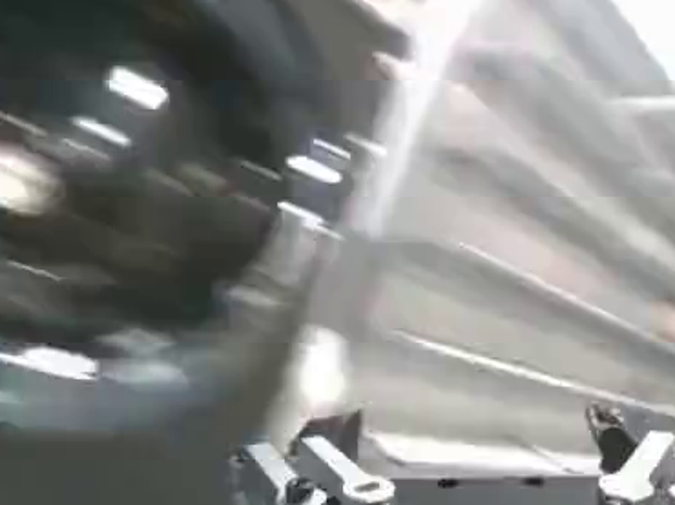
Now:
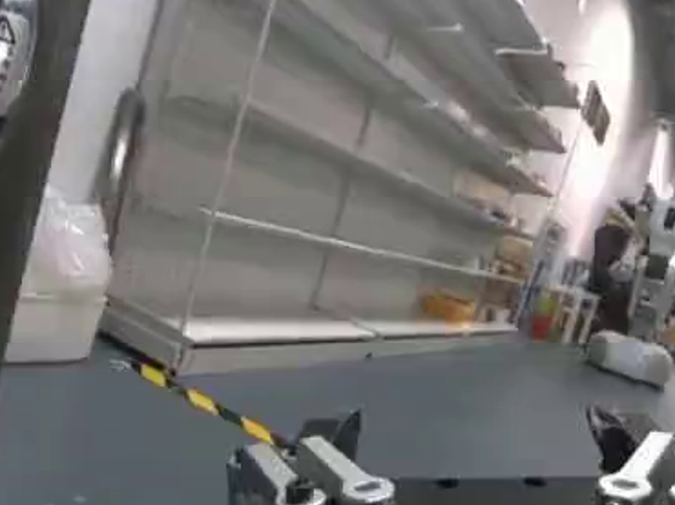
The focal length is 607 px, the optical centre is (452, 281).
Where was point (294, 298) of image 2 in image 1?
[481, 421]
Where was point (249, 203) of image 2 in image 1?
[453, 331]
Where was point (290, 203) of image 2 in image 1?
[489, 332]
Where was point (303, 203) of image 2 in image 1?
[501, 332]
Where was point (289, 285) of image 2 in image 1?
[480, 409]
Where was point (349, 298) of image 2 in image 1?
[536, 426]
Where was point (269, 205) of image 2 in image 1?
[470, 333]
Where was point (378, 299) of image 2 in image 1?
[564, 430]
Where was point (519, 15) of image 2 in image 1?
out of view
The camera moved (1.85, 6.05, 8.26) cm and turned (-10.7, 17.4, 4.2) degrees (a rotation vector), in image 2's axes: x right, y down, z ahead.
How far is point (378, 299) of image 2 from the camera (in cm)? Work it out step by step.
Same point in image 1: (564, 430)
Lens distortion: small
Corrected for the turn = (564, 430) rotated by (10.7, -17.4, -4.2) degrees = (383, 311)
Disparity in y = 311 − 299 = 12 px
Pixels from centre = 311 − 281 = 30 px
Depth = (focal length × move down − pixels from centre × move ahead) / disparity = (607 × 6.05 − 30 × 8.26) / 12 = (3672.35 − 247.8) / 12 = 3424.55 / 12 = 285.4 cm
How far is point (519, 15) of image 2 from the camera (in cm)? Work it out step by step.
Same point in image 1: out of view, so can't triangulate
Estimated depth ≈ 270.3 cm
